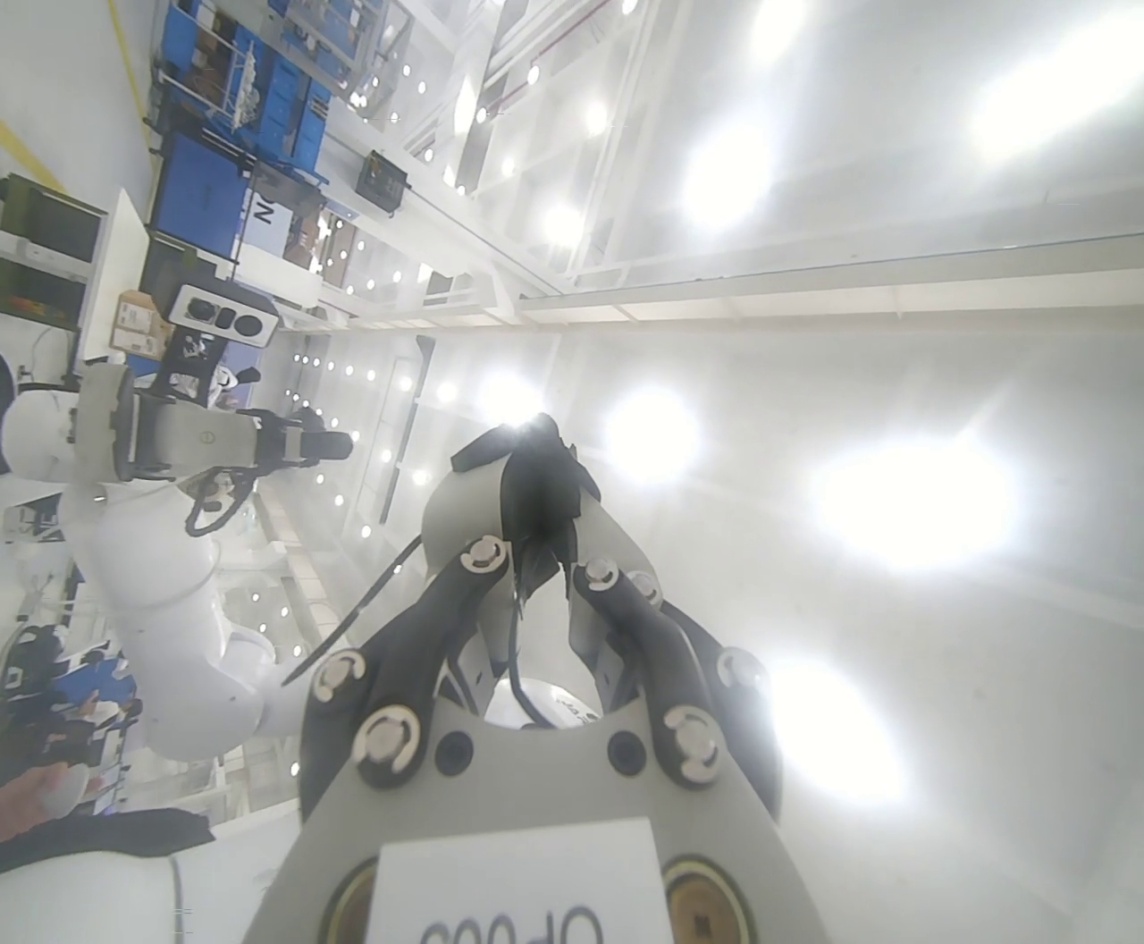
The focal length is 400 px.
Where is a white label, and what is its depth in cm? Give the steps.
Location: (590, 883)
Edges: (376, 880), (661, 880)
Size in the image = 661 − 376 = 285 px
Physical size ≈ 3.2 cm
Distance from the camera = focal length × physical size ÷ size in the image = 400 × 3.2 ÷ 285 = 4.5 cm
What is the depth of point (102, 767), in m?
3.869
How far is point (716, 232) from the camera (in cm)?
455.8
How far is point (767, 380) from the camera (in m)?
4.372
